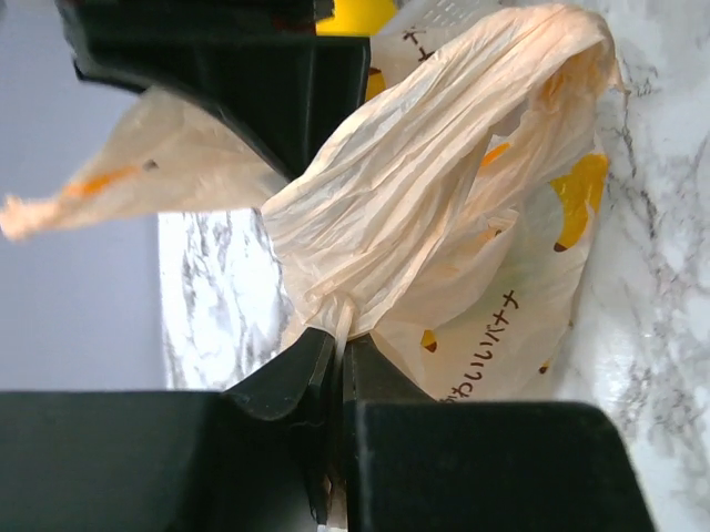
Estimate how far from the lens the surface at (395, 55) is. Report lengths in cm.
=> 19.5 centimeters
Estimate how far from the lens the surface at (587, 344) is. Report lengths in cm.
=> 29.6 centimeters
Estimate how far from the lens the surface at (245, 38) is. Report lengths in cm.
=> 14.3 centimeters
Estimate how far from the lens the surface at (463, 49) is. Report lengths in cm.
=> 9.1 centimeters
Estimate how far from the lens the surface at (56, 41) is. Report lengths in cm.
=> 58.3 centimeters
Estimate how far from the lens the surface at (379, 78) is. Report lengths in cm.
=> 19.2 centimeters
